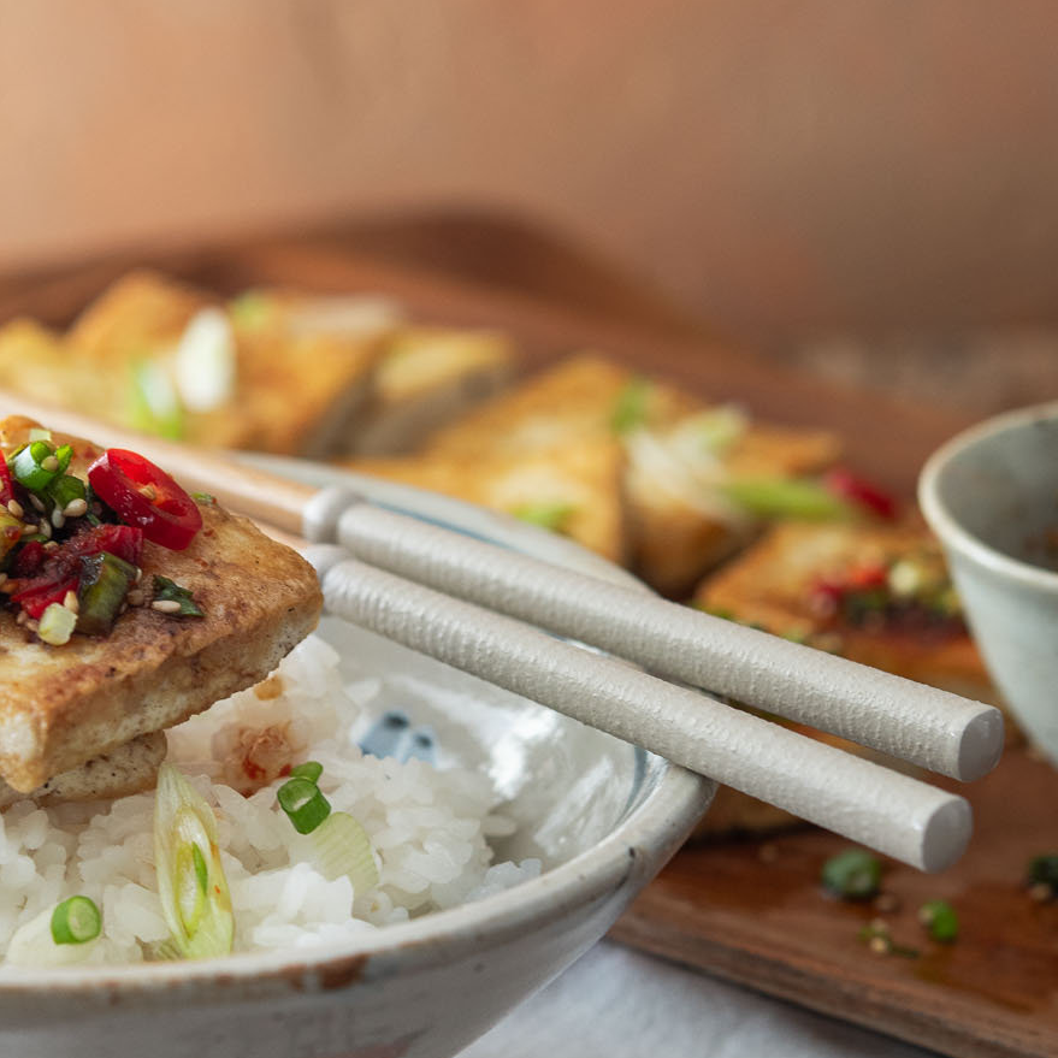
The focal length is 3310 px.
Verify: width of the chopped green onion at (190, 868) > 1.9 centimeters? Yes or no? no
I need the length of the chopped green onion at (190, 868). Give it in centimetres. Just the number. 2.4
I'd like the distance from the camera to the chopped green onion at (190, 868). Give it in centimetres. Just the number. 40.6
